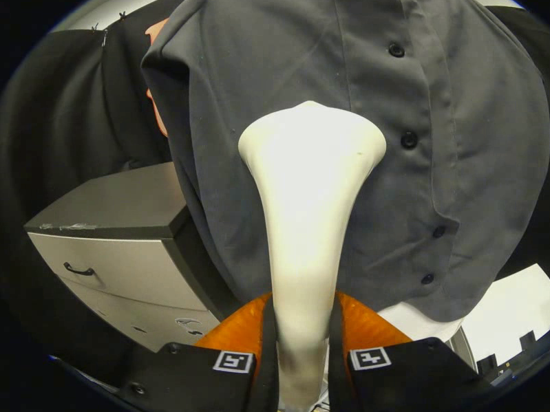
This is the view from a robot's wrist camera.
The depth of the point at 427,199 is 17.7 centimetres.
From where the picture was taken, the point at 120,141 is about 95.4 centimetres away.
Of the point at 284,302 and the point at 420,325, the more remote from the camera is the point at 420,325.
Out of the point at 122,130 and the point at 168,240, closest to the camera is the point at 168,240.
